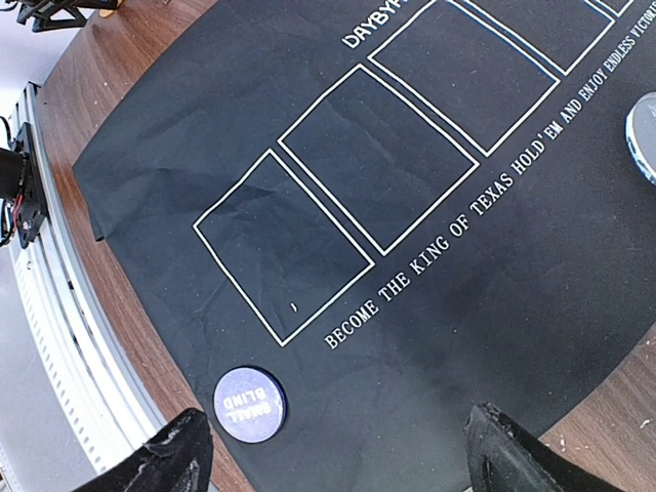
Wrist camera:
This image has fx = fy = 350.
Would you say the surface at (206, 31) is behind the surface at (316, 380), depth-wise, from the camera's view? yes
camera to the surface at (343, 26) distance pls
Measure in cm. 20.0 cm
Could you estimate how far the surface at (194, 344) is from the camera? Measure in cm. 20.6 cm
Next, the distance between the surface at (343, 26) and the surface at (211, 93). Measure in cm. 10.4 cm
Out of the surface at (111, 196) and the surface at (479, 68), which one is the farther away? the surface at (111, 196)
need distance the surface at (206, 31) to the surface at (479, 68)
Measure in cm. 20.8 cm
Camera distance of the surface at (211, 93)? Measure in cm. 22.4 cm
